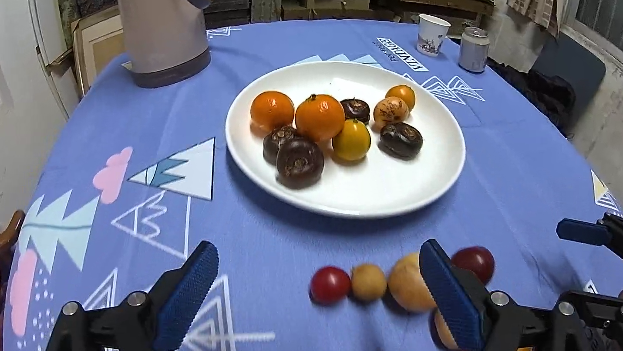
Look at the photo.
Query: Starting at the paper cup in the picture, which horizontal direction leads away from the red tomato at <330, 284>, right or left?
Result: Right.
Query: Which side, right or left, should the arm veer to avoid clipping the paper cup?
Result: Left.
